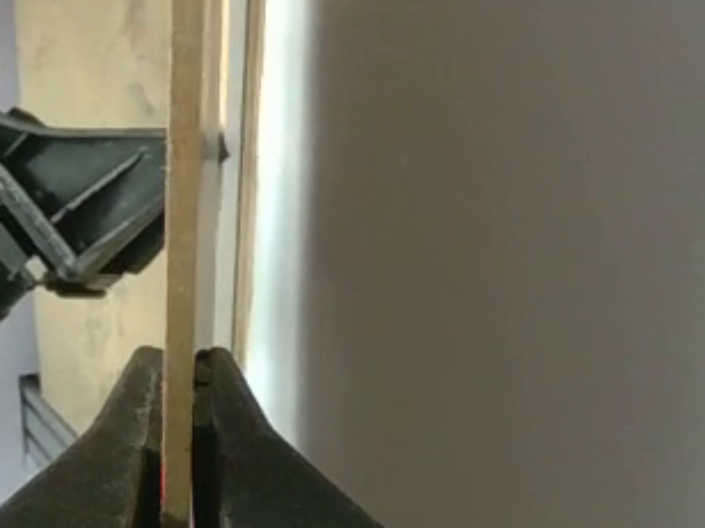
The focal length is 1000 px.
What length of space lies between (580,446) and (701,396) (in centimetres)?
4.5

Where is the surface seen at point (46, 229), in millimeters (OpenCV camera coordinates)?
(-128, -14, 403)

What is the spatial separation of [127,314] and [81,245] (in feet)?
0.688

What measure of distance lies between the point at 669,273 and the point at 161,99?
1.092 feet

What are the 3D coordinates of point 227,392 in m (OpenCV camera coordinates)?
(-0.016, 0.016, 0.121)

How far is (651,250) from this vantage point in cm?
26.0

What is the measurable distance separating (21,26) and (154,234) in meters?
0.405

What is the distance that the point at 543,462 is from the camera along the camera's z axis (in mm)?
300

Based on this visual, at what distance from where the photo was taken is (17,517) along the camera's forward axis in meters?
0.080

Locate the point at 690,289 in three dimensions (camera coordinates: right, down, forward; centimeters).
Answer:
(7.9, 0.6, 25.2)

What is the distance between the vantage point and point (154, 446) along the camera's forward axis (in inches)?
3.92

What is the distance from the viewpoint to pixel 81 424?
2.427 ft

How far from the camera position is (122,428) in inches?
4.08

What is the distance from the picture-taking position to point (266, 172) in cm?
41.6

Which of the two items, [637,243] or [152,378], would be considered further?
[637,243]

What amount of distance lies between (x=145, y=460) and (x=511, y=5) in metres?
0.222

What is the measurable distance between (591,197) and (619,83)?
0.100ft

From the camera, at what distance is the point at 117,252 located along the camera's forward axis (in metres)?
0.429

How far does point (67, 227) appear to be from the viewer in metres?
0.408
